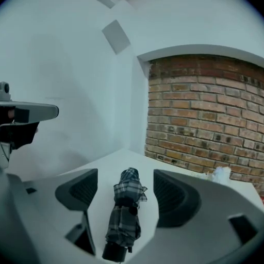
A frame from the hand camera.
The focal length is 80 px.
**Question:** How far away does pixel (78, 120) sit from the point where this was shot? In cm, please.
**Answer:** Roughly 35 centimetres.

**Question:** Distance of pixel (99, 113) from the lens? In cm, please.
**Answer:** Roughly 45 centimetres.

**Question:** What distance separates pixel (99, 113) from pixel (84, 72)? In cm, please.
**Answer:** Roughly 26 centimetres.

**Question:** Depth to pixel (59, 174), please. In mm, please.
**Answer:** Roughly 275 millimetres.

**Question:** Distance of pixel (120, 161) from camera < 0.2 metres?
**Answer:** No.

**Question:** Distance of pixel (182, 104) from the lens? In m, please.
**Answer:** Roughly 0.46 metres.

